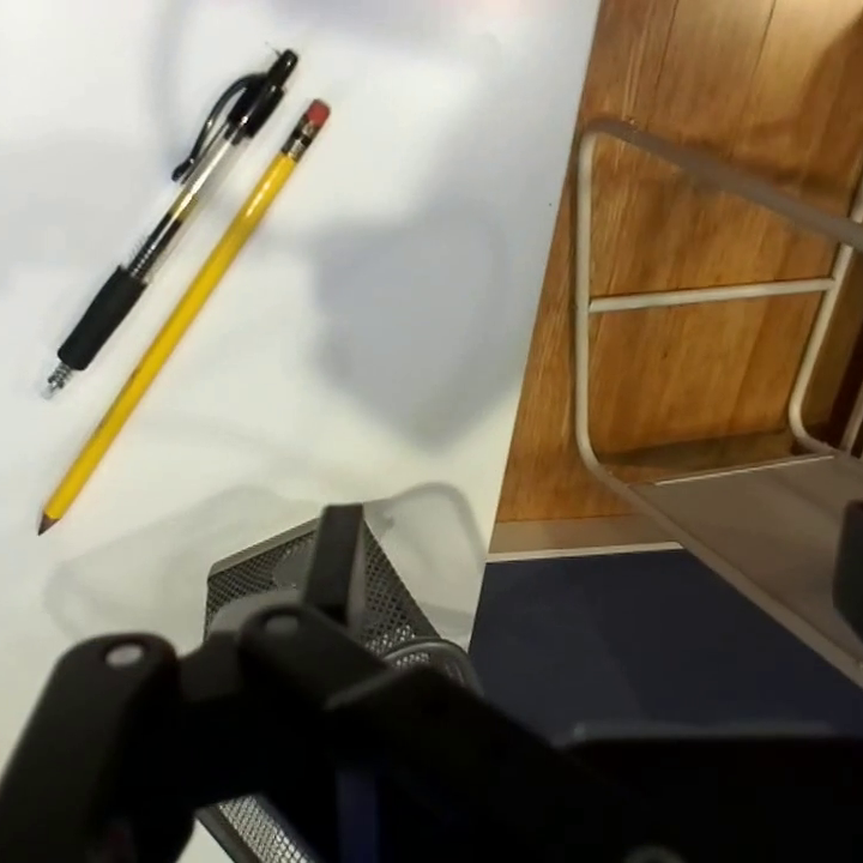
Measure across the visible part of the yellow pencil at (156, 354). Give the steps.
True size ≈ 19.1 cm
Edge pixels: (38, 533), (324, 103)
Size in the image = √((324 − 38)² + (533 − 103)²) = 516 px
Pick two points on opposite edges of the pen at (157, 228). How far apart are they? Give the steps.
True size ≈ 14.0 cm
Edge pixels: (45, 385), (285, 50)
Size in the image = √((285 − 45)² + (385 − 50)²) = 412 px
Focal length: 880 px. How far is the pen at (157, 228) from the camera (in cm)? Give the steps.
Depth = focal length × true size ÷ size in the image = 880 × 14.0 ÷ 412 = 29.9 cm
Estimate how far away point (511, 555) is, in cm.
136.2
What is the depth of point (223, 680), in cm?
11.2
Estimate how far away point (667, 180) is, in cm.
119.2
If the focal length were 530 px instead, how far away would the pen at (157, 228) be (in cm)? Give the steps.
Depth = focal length × true size ÷ size in the image = 530 × 14.0 ÷ 412 = 18.0 cm
